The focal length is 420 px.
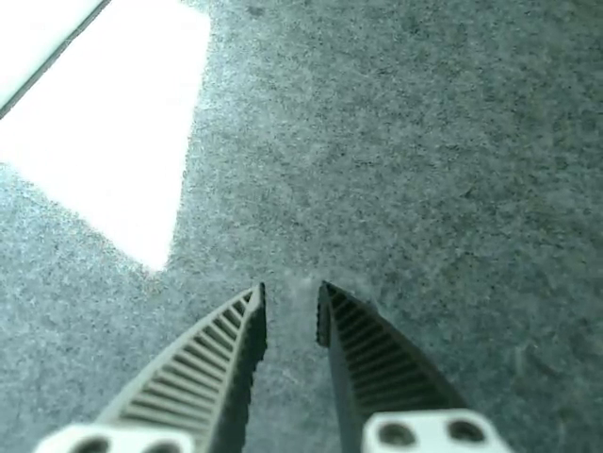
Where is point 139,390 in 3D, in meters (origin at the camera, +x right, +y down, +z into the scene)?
(-0.033, 0.034, 0.089)

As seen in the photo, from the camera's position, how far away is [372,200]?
0.206m

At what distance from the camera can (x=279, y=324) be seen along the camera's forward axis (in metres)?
0.186

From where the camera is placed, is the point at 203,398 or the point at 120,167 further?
the point at 120,167

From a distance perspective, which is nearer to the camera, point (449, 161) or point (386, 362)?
point (386, 362)

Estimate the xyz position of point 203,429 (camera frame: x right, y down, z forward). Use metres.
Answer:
(-0.018, 0.037, 0.078)

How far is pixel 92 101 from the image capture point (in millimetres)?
233

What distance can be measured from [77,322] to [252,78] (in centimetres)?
15.1

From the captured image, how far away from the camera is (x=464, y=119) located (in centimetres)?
22.2

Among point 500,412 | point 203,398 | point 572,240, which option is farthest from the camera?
point 572,240

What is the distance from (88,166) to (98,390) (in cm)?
10.9

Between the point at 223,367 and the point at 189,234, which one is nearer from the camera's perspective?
the point at 223,367

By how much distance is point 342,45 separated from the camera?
0.801 feet

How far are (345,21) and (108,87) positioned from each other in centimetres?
14.0

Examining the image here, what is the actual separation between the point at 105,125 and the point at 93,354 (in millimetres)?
118

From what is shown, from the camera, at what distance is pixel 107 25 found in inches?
9.97

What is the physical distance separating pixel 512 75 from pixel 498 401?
167 mm

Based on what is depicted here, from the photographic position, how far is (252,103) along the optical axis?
9.07 inches

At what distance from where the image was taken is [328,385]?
0.176 m

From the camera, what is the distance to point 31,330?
187 mm

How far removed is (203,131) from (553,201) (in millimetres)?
177

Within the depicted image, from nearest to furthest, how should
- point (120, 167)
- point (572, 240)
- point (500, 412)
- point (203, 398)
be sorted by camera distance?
point (203, 398), point (500, 412), point (572, 240), point (120, 167)

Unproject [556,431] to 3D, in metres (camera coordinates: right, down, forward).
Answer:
(0.101, 0.080, 0.166)
